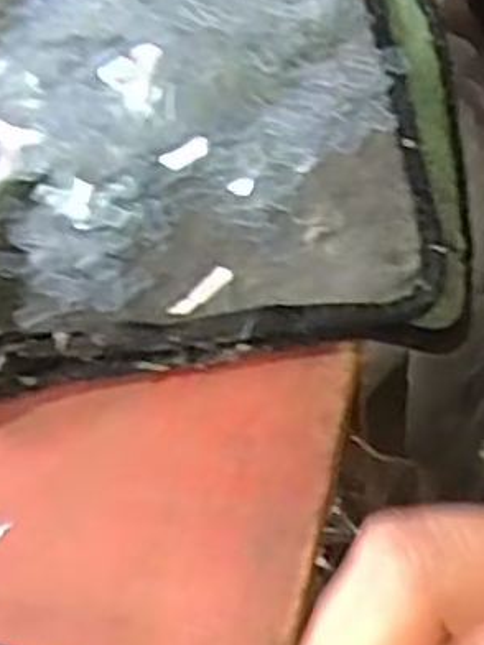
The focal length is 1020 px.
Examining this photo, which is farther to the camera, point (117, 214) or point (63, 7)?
point (63, 7)

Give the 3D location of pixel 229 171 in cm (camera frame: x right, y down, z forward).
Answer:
(-0.4, -5.4, 37.9)

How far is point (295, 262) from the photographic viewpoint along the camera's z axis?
34.9 centimetres

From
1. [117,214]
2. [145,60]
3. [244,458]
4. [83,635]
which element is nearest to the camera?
[83,635]

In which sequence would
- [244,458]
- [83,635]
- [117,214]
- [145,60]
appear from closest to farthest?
[83,635] < [244,458] < [117,214] < [145,60]

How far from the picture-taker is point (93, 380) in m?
0.332

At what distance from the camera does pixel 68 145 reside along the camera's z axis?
386 millimetres

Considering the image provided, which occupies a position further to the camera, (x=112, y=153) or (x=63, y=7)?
(x=63, y=7)

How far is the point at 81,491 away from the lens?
1.003 ft

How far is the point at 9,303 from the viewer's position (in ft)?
1.137

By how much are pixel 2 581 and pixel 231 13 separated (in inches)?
9.87

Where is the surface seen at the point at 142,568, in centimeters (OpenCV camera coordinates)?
(-2.8, 7.0, 28.5)

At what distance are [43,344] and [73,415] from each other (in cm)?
2.4

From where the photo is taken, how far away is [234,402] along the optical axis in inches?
12.72

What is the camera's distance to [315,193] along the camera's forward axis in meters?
0.368

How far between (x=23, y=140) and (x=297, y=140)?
0.335ft

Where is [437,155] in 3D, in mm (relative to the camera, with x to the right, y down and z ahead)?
(75, -64, 398)

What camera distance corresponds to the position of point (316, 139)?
38.5 cm

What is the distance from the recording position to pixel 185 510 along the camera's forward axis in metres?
0.298

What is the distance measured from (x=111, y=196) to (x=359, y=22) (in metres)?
0.137

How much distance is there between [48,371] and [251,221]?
9.0cm

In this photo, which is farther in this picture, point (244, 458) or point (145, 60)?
point (145, 60)

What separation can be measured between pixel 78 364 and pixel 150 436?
0.121 feet
